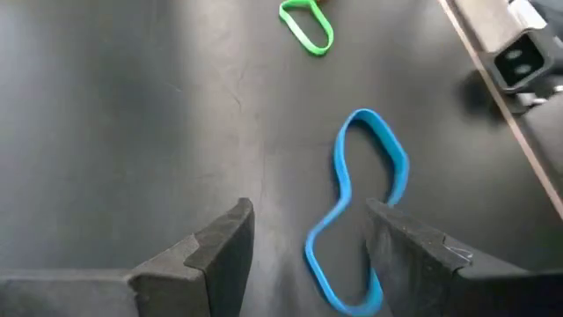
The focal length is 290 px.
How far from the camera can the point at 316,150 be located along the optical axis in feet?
0.761

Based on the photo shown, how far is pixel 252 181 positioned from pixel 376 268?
133 mm

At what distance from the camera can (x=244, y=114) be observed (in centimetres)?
23.3

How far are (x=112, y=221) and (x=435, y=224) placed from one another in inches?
9.28

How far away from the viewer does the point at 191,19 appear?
0.263 meters

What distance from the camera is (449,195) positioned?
0.239m

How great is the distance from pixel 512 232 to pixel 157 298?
289 millimetres

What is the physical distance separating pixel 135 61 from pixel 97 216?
12.9cm

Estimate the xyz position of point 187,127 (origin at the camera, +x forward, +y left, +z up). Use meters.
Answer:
(0.219, 0.074, 0.026)

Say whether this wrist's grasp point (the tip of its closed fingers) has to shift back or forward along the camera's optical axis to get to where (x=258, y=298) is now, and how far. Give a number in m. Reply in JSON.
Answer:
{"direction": "forward", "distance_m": 0.072}

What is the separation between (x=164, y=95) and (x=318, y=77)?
13.4cm

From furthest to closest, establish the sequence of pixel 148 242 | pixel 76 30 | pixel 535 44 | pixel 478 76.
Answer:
pixel 478 76, pixel 535 44, pixel 76 30, pixel 148 242

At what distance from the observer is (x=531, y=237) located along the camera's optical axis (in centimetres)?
23.8

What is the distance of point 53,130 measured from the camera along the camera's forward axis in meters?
0.200

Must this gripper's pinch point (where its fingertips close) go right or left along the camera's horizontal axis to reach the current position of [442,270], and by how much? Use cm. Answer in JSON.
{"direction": "right", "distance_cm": 2.3}

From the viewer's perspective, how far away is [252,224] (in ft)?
0.316

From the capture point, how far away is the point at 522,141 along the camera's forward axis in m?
0.279

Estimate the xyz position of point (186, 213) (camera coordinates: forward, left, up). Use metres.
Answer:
(0.194, 0.066, -0.036)

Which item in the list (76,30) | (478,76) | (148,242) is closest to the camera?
(148,242)

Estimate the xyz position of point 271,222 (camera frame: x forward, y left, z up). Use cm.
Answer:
(20.2, 0.9, -4.3)

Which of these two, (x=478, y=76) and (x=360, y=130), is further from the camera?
(x=478, y=76)

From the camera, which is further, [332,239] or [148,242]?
[332,239]

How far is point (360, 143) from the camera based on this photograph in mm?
242

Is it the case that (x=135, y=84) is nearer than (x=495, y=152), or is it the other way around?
(x=135, y=84)

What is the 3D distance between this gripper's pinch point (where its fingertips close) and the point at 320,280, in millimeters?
97

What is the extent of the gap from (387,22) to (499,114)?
0.151 meters

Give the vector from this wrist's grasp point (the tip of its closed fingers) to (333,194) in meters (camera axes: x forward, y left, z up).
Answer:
(0.110, -0.028, -0.006)
